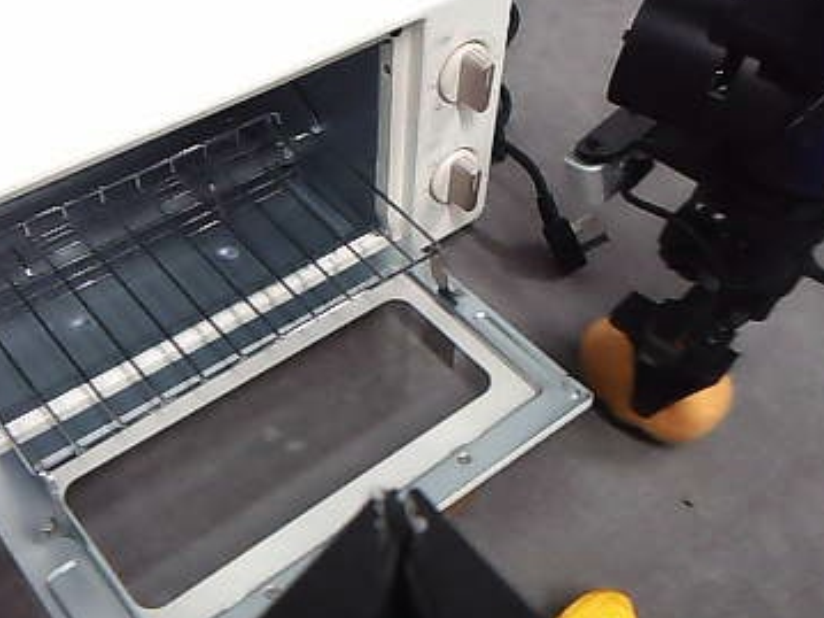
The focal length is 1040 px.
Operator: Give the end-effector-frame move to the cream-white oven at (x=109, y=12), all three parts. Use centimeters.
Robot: 14.2 centimetres to the left, 3.0 centimetres up and 42.4 centimetres forward
